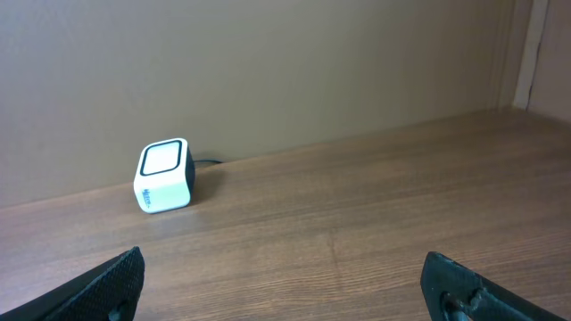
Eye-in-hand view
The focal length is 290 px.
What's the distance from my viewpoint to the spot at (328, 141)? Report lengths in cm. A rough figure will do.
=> Maybe 64 centimetres.
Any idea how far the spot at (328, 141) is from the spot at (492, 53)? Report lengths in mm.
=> About 379 millimetres.
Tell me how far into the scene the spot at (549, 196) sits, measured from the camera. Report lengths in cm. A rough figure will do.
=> Depth: 37 centimetres.
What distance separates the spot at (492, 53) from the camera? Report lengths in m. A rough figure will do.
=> Somewhere near 0.59 metres.
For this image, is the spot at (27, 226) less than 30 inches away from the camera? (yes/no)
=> yes
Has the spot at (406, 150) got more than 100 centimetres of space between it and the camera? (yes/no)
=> no
